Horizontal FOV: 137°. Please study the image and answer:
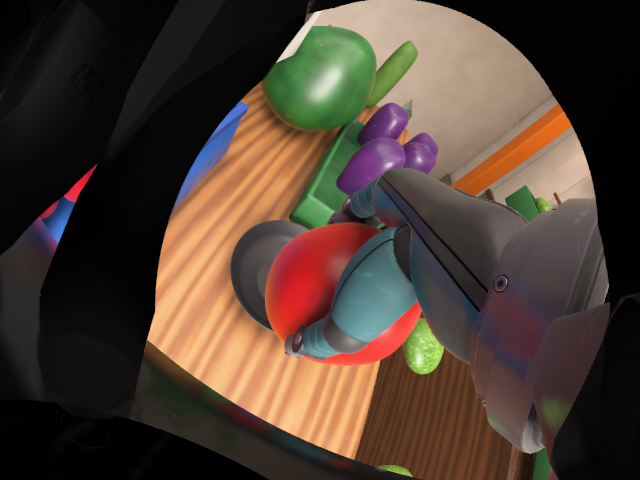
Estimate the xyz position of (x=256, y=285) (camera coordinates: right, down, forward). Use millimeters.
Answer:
(-147, 106, 606)

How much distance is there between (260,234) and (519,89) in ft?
10.96

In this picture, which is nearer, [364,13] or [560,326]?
[560,326]

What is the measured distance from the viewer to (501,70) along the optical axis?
2087 mm

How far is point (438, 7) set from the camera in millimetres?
1849

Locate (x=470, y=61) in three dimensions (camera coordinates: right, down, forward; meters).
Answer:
(1.656, -1.964, 2.170)

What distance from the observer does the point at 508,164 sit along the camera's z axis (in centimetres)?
194.0

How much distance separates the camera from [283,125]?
0.94 metres

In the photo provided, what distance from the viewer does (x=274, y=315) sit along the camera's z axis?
6.30 inches

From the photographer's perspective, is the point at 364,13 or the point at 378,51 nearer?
the point at 364,13

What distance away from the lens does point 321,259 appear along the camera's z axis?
13.7cm

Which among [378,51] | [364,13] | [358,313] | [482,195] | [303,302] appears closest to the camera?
[358,313]

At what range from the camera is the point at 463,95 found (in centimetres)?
249.6

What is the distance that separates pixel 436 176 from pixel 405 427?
3.21 meters

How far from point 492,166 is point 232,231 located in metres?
2.35

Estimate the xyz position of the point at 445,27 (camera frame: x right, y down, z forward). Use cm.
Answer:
(132.8, -224.9, 199.3)

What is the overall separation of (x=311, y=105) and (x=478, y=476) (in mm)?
1463

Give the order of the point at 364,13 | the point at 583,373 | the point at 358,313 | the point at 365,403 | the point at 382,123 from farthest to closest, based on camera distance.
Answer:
1. the point at 364,13
2. the point at 382,123
3. the point at 365,403
4. the point at 358,313
5. the point at 583,373

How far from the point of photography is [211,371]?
472 mm

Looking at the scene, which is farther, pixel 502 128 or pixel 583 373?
pixel 502 128

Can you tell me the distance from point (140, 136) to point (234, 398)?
58.6cm

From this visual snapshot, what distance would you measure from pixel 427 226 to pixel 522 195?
5.719ft

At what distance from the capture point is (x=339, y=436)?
0.53m
